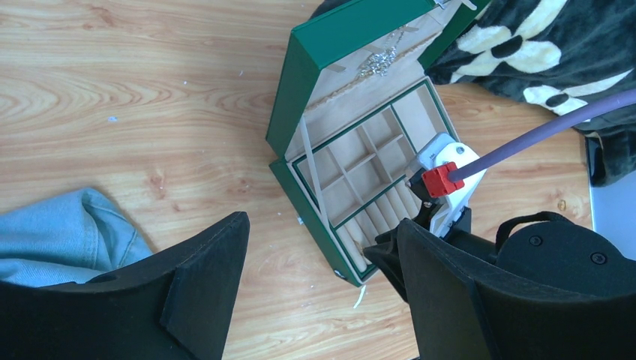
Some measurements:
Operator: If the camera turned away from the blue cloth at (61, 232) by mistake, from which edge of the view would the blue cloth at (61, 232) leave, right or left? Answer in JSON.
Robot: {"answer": "left"}
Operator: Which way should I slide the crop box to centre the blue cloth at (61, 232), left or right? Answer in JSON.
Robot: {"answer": "left"}
